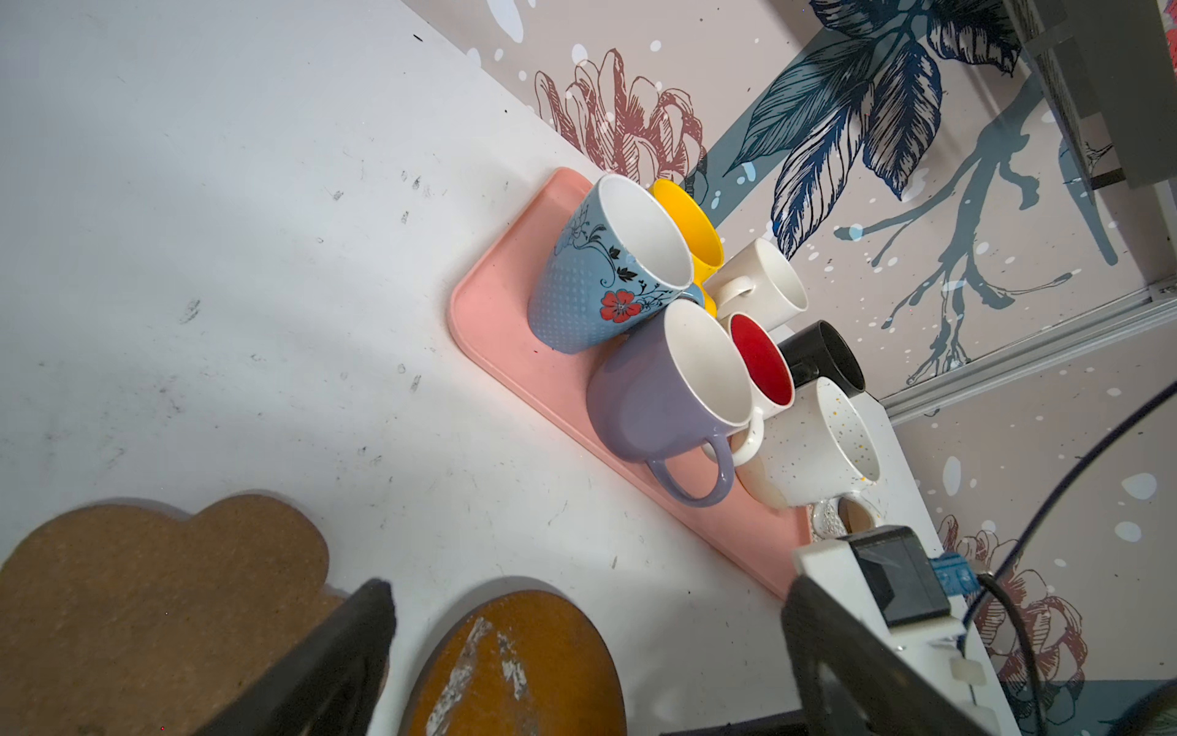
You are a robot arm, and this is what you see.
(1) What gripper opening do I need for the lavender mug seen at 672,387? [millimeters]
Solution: approximately 94 millimeters
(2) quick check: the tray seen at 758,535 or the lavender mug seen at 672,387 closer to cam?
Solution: the lavender mug
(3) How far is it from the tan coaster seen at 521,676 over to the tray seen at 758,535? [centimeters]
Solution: approximately 25.0 centimeters
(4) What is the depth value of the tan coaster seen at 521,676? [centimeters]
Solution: approximately 18.9 centimeters
